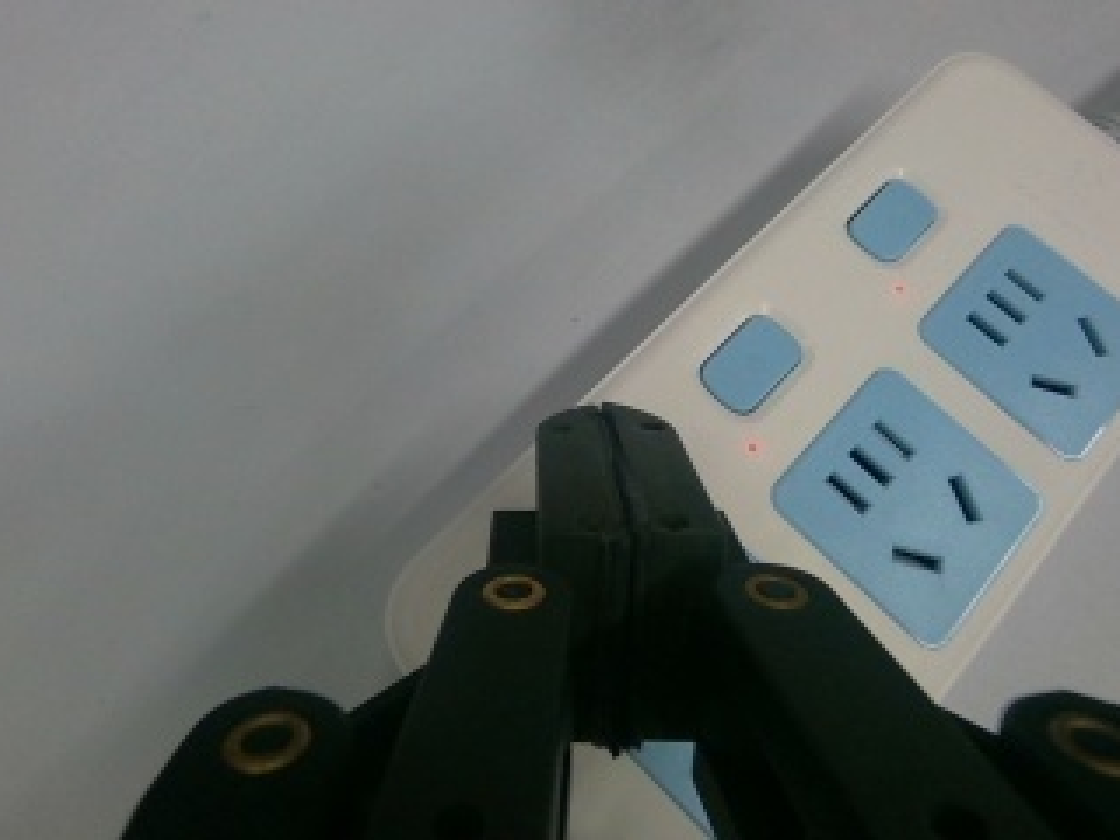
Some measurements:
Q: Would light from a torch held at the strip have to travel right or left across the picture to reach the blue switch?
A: left
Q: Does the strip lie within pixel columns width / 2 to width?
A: yes
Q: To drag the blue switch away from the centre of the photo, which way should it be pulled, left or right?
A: right
